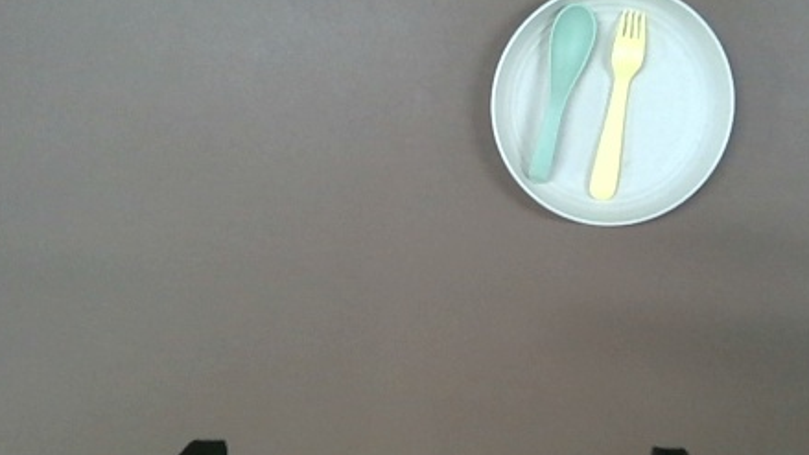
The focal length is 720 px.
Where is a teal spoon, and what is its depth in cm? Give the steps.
Location: (575, 26)
Opposite edges: (536, 181), (580, 6)
Size in pixels = sqrt((580 - 536)^2 + (181 - 6)^2) = 180 px
Physical size ≈ 14.9 cm
Distance from the camera = focal length * physical size / size in pixels = 720 * 14.9 / 180 = 59.6 cm
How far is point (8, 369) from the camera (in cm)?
67.2
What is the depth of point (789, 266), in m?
0.63
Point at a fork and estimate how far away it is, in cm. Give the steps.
Location: (629, 52)
Opposite edges: (603, 200), (635, 9)
Size in pixels = sqrt((635 - 603)^2 + (200 - 9)^2) = 194 px
Physical size ≈ 16.1 cm
Distance from the camera = focal length * physical size / size in pixels = 720 * 16.1 / 194 = 59.8 cm
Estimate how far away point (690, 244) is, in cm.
63.0
